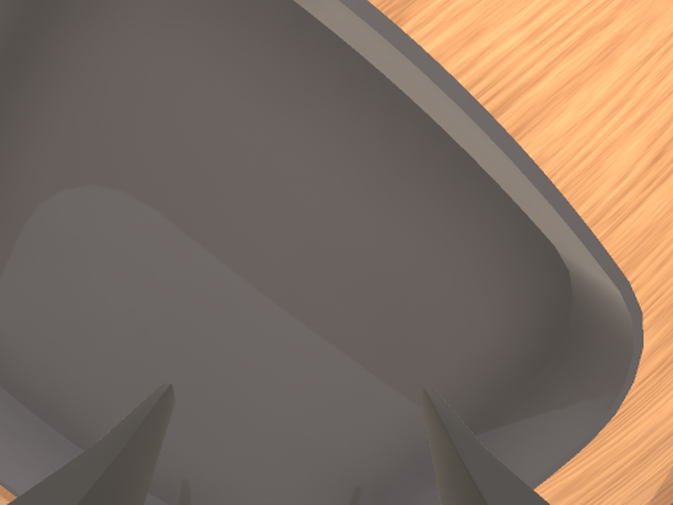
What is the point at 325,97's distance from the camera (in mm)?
134

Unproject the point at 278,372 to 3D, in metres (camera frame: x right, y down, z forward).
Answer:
(-0.022, 0.045, 0.165)

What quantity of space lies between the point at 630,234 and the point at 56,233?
22.4 cm

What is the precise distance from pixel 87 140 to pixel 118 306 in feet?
0.204

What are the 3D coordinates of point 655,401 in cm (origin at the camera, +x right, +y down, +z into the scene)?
(16.9, 7.8, 18.6)

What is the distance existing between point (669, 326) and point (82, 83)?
0.266 m

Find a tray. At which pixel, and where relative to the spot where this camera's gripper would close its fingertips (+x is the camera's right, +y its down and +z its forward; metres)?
[232, 253], offset (-0.024, -0.042, 0.023)

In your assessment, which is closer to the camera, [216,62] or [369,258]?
[216,62]

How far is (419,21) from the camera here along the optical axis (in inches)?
5.11

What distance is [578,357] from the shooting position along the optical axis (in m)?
0.153

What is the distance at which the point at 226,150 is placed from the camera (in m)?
0.138

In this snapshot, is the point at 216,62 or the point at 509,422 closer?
the point at 216,62

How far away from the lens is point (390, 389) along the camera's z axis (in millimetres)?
169

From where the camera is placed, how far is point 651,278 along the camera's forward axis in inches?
6.40

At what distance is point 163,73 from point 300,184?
0.058 m

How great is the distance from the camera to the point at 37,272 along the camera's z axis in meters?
0.149

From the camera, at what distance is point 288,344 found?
16.1 centimetres

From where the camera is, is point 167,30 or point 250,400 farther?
point 250,400
